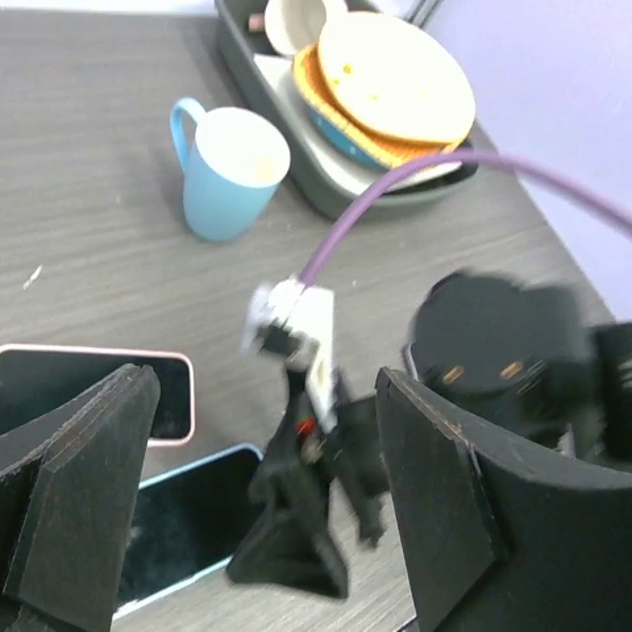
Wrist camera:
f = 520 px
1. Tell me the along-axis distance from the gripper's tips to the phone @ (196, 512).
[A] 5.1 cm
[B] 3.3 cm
A
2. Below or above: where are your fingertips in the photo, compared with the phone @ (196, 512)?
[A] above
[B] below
A
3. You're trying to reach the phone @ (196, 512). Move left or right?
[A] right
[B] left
B
